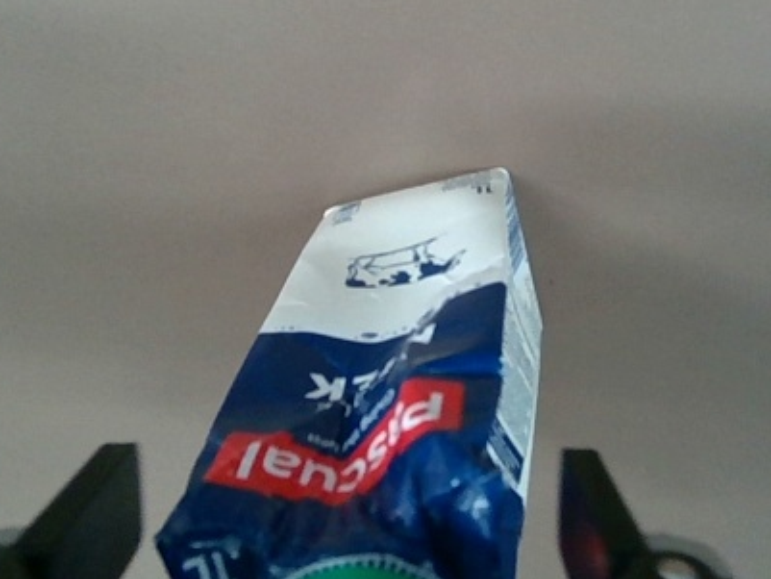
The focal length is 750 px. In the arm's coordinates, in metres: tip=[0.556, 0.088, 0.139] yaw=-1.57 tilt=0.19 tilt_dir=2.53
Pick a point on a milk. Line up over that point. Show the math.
Milk: pixel (383, 408)
Where the gripper would land: (416, 250)
Gap right in the picture ≈ 0.007 m (measured parallel to the ground, though from here the point appears left of the landing spot)
Gap up in the picture ≈ 0.019 m (measured parallel to the ground, though from here the point appears below the landing spot)
Picture right, in the arm's axes = (cos(yaw), sin(yaw)) = (cos(-1.57), sin(-1.57)) = (0.001, -1.000)
Picture up, in the arm's axes = (-sin(yaw), cos(yaw)) = (1.000, 0.001)
Move = gap right * picture right + gap up * picture up = 0.007 * (0.001, -1.000) + 0.019 * (1.000, 0.001) = (0.019, -0.007) m
New position = tip + move = (0.556, 0.088) + (0.019, -0.007) = (0.575, 0.081) m
Length of the move = sqrt(0.019^2 + (-0.007)^2) = 0.02025 m
Lined up before moving (within 0.02 m)? 0.02025 >= 0.02, so no
